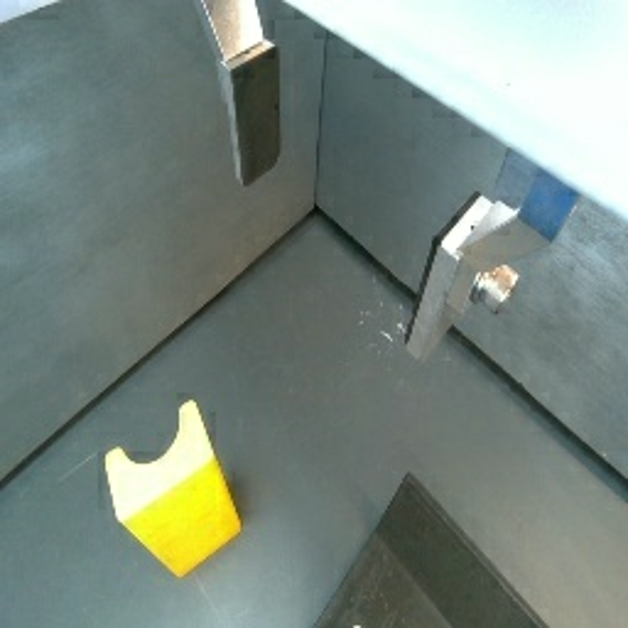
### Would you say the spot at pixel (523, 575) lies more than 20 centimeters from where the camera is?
Yes.

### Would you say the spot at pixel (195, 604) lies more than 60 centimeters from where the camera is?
No.

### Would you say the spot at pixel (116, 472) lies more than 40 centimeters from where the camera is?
No.

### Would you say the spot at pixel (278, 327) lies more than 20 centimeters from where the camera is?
Yes.

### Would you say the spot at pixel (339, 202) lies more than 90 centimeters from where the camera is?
No.

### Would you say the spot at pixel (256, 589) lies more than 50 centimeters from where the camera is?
No.

